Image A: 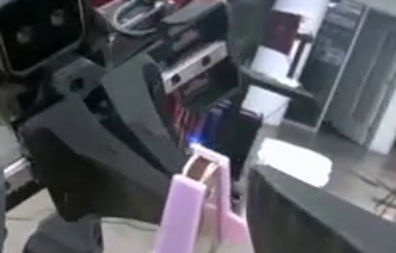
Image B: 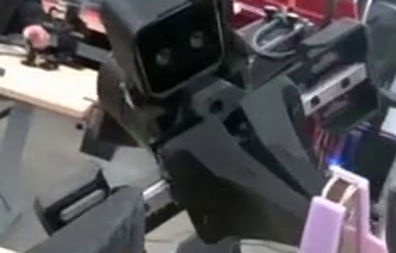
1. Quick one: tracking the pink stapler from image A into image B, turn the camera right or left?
right
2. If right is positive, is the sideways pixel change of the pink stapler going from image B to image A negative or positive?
negative
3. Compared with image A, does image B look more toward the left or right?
left
